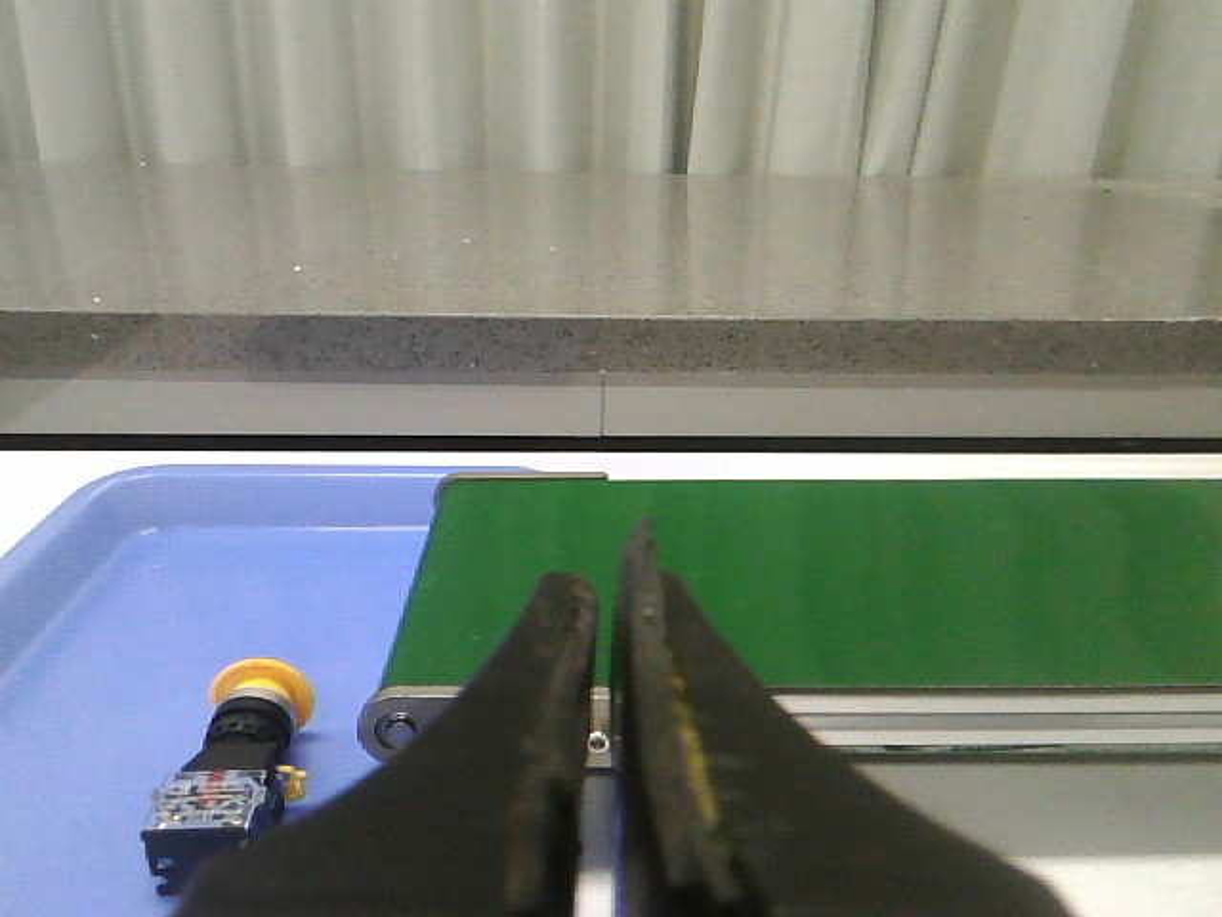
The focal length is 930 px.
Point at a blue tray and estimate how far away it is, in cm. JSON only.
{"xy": [134, 612], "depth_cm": 45.4}
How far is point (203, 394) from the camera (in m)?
0.623
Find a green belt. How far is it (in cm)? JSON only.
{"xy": [841, 575], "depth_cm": 36.5}
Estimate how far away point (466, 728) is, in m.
0.079
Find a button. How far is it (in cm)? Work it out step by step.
Pixel: (235, 767)
Edge pixels: (189, 760), (285, 811)
Apparent size = √((285 − 189)² + (811 − 760)²) = 109 px
Physical size ≈ 3.8 cm
Depth = focal length × physical size ÷ apparent size = 930 × 3.8 ÷ 109 = 32.4 cm
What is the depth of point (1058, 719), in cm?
30.7
